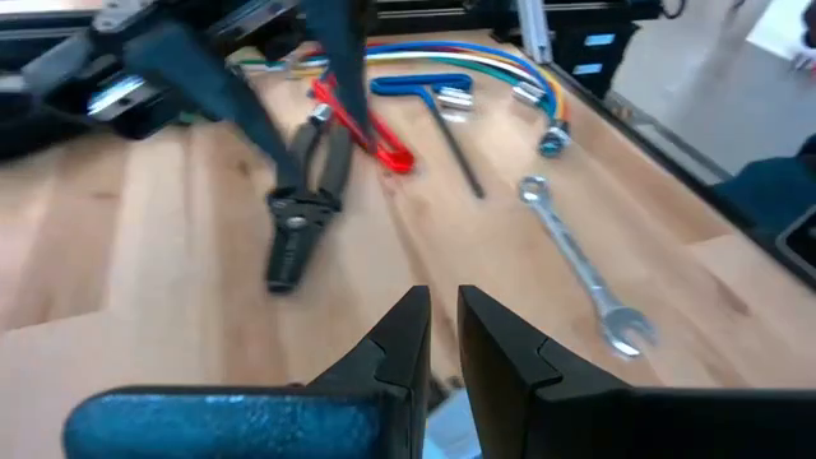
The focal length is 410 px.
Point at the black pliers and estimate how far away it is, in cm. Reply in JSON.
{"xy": [304, 208], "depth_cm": 26.6}
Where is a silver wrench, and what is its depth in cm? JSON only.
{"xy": [621, 319], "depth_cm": 23.1}
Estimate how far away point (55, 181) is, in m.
0.279
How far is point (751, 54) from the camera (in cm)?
245.1
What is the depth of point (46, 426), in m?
0.175
